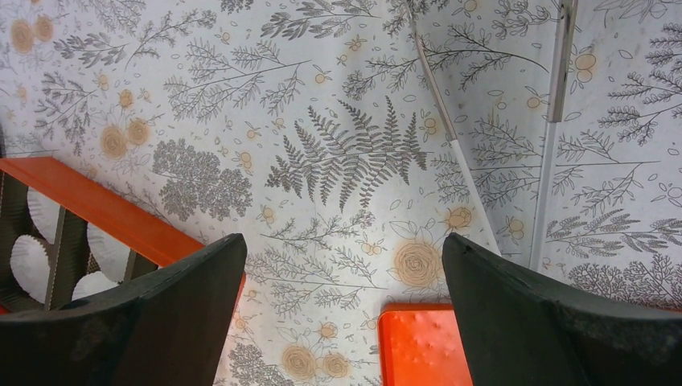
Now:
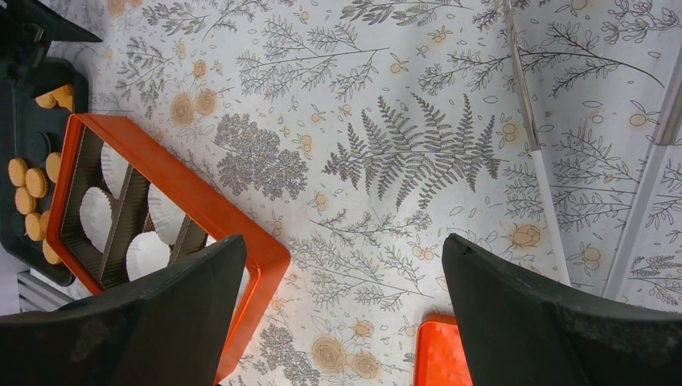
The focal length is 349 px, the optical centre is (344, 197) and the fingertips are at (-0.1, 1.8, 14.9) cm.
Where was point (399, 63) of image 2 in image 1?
[322, 73]
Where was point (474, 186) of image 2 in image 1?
[407, 179]
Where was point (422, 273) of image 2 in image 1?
[374, 267]
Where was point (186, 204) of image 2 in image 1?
[129, 238]
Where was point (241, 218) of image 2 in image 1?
[191, 243]
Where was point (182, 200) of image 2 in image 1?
[125, 234]
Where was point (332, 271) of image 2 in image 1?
[290, 280]
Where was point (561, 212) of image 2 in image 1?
[485, 192]
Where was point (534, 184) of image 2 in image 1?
[458, 170]
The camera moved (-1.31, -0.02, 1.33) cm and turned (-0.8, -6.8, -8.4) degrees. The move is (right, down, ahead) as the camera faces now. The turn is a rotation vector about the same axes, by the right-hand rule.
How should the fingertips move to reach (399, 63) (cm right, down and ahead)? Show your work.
Same point in image 1: (322, 73)
Lens distortion: small
Corrected for the turn = (322, 73) rotated by (0.8, 6.8, 8.4) degrees = (382, 68)
Shift in x = 382 - 399 = -17 px
Pixels from centre = 382 - 344 = 38 px
Depth = (focal length * move right - pixels from centre * move ahead) / shift = (349 * (-1.31) - 38 * 1.33) / (-17) = (-457.19 - 50.54) / (-17) = -507.73 / (-17) = 29.9 cm
Right of the camera = (x - centre x) * depth / focal length = (399 - 344) * 29.9 / 349 = 4.7 cm
Down from the camera = (y - centre y) * depth / focal length = (63 - 197) * 29.9 / 349 = -11.5 cm
Offset = (right, down, depth) - fingertips = (4.7, -11.5, 29.9) - (-0.1, 1.8, 14.9) = (4.8, -13.3, 15.0) cm
Between the fingers? no
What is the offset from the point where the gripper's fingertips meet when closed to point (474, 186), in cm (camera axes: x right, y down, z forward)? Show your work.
Same point in image 1: (407, 179)
Lens distortion: small
Corrected for the turn = (407, 179) rotated by (0.8, 6.8, 8.4) degrees = (453, 186)
Shift in x = 453 - 474 = -21 px
Pixels from centre = 453 - 344 = 109 px
Depth = (focal length * move right - pixels from centre * move ahead) / shift = (349 * (-1.31) - 109 * 1.33) / (-21) = (-457.19 - 144.97) / (-21) = -602.16 / (-21) = 28.7 cm
Right of the camera = (x - centre x) * depth / focal length = (474 - 344) * 28.7 / 349 = 10.7 cm
Down from the camera = (y - centre y) * depth / focal length = (186 - 197) * 28.7 / 349 = -0.9 cm
Offset = (right, down, depth) - fingertips = (10.7, -0.9, 28.7) - (-0.1, 1.8, 14.9) = (10.8, -2.7, 13.8) cm
Between the fingers? no
